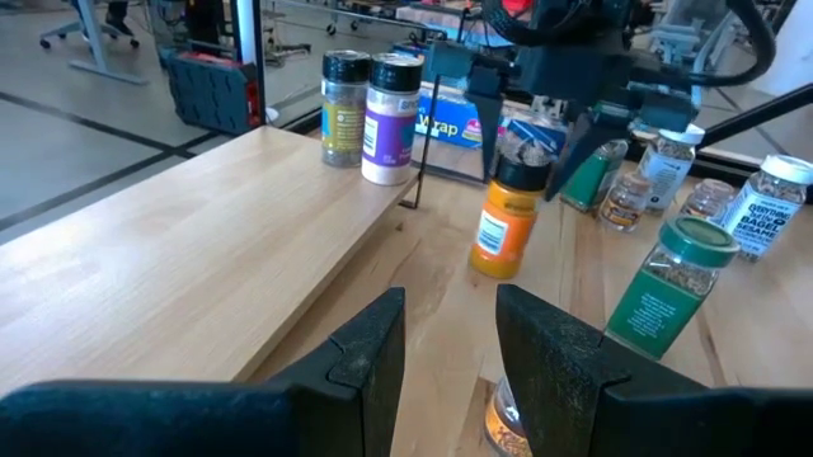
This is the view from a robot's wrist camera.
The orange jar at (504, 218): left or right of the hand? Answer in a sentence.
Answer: For alignment with the orange jar at (504, 218), the direction of travel is right.
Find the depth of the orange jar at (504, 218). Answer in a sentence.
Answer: The picture puts the orange jar at (504, 218) at a depth of 33.3 centimetres.
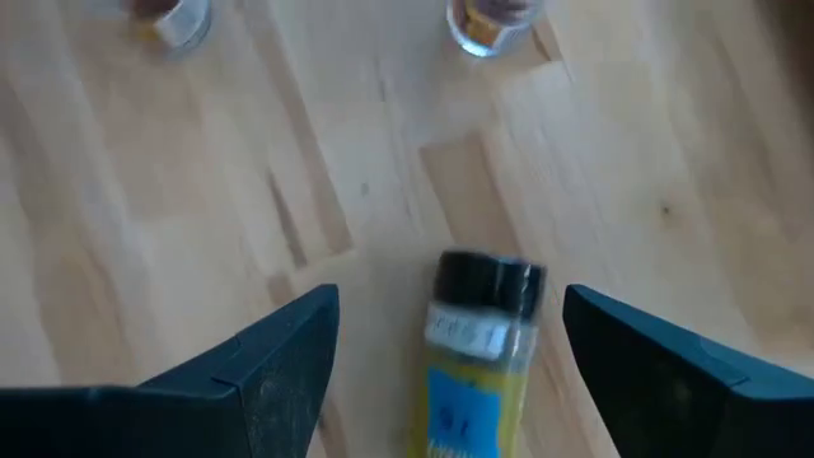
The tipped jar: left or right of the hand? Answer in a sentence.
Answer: For alignment with the tipped jar, the direction of travel is right.
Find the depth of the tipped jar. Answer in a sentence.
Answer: The picture puts the tipped jar at a depth of 14.9 centimetres.
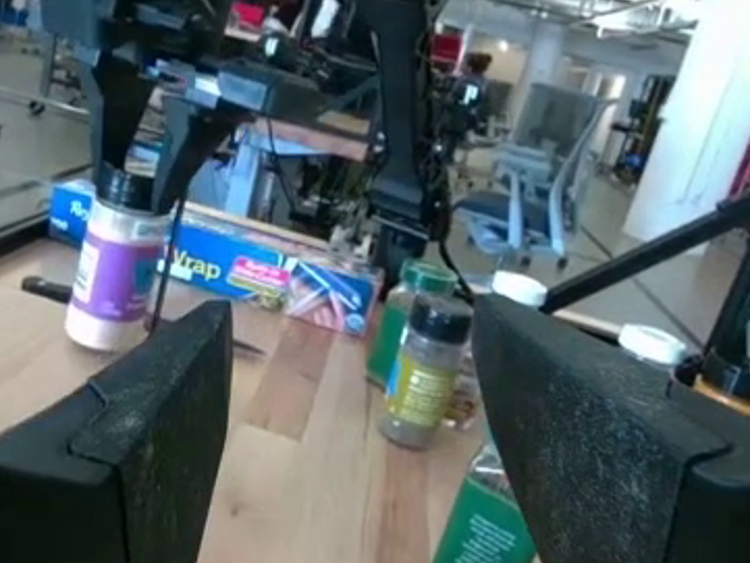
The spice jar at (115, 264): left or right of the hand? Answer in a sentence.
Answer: For alignment with the spice jar at (115, 264), the direction of travel is left.
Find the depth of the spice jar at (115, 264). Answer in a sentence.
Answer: The picture puts the spice jar at (115, 264) at a depth of 38.5 centimetres.
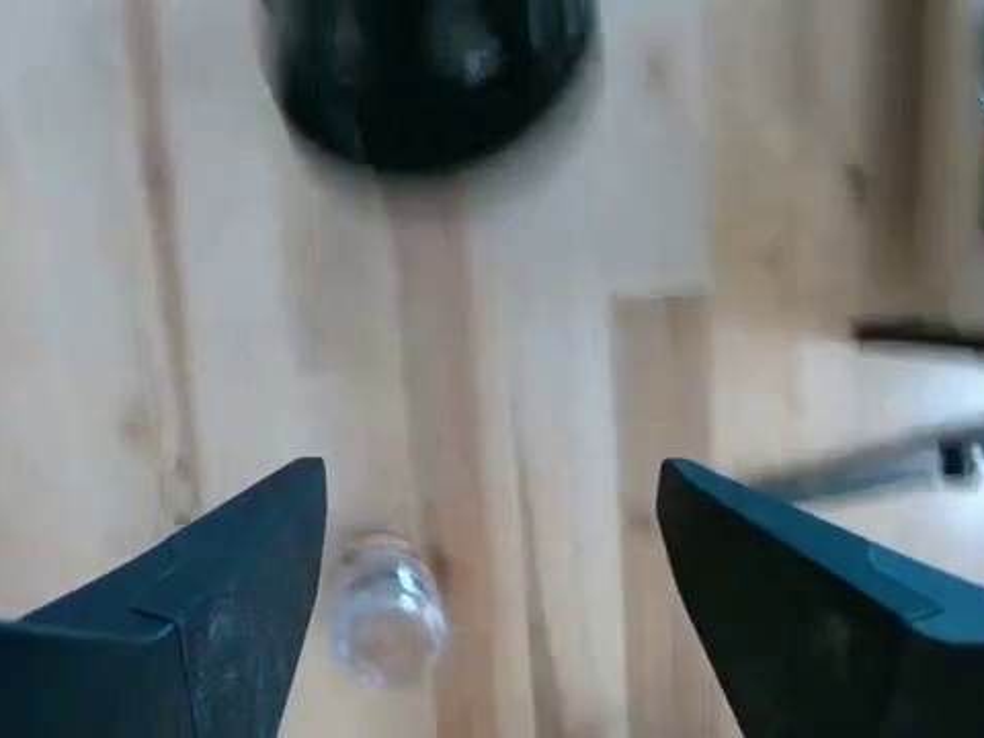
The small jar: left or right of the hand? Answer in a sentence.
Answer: For alignment with the small jar, the direction of travel is left.
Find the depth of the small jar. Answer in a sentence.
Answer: The picture puts the small jar at a depth of 22.2 centimetres.
